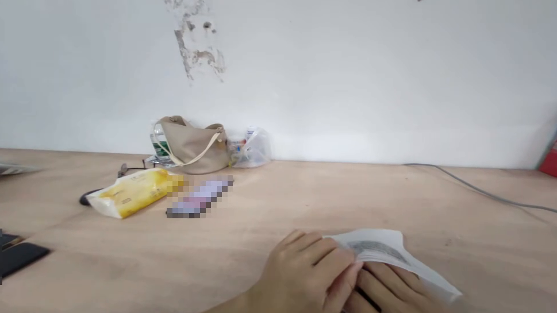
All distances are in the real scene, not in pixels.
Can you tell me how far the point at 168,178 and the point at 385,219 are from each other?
21.05 inches

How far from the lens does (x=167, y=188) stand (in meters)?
0.52

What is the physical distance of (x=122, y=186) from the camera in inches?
18.60

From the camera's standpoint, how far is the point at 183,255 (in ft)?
1.12

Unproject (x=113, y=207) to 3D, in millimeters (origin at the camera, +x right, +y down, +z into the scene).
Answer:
(-334, 134, 446)

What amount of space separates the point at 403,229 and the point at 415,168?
1.046ft

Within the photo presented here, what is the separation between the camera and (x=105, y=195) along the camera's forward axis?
0.46 metres

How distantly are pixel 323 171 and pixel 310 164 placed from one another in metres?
0.08

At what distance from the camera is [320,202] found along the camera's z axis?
430 millimetres

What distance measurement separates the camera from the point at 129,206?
0.46 metres

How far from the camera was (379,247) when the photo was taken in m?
0.22

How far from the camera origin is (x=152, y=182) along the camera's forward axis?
0.51 meters

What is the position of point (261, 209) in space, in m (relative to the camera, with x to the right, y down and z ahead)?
(-0.033, 0.149, 0.431)

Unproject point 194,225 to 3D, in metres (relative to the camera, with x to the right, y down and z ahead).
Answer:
(-0.162, 0.176, 0.412)

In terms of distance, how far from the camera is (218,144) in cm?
58.9
